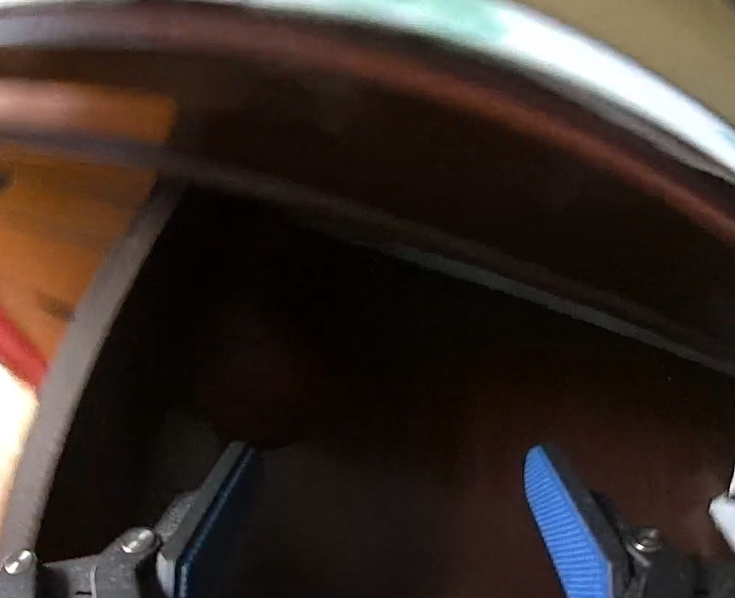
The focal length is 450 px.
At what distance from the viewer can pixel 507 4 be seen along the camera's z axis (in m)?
0.09

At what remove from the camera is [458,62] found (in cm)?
6.7

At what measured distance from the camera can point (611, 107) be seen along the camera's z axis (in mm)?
69

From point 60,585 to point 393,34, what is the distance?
0.11 meters

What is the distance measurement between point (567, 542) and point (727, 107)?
12.5 centimetres

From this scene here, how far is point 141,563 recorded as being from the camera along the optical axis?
6.0cm

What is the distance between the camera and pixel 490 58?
0.222 ft

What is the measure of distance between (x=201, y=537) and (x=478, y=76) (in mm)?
94

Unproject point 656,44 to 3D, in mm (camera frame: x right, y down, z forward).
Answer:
(74, -69, 86)

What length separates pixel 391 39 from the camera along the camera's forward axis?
66 mm

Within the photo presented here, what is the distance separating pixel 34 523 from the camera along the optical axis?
0.266 feet

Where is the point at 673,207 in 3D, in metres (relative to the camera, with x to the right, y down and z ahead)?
(0.059, -0.019, 0.072)

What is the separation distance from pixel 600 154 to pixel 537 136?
12 mm

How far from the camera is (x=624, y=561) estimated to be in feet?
0.19

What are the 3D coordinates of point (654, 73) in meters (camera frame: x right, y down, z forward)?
(0.075, -0.063, 0.092)

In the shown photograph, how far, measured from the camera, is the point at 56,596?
0.05 m

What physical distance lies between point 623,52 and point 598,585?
122 millimetres
